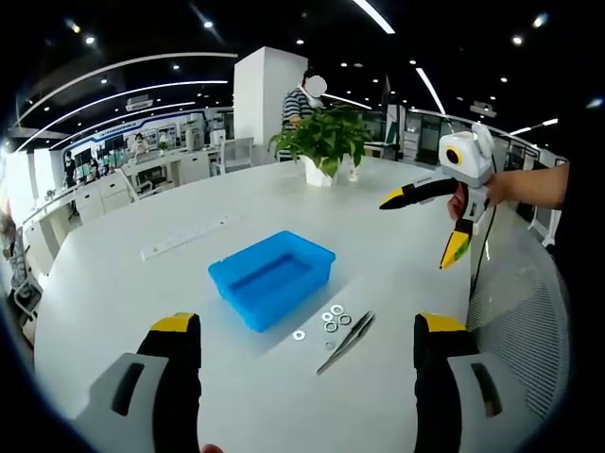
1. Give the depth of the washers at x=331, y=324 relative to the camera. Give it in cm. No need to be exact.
25 cm
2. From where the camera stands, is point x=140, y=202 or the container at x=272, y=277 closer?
the container at x=272, y=277
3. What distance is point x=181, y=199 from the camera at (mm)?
699 mm
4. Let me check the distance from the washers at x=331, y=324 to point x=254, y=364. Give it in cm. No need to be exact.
12 cm
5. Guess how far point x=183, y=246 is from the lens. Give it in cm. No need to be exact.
41 cm
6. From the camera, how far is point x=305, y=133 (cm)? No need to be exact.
69 cm
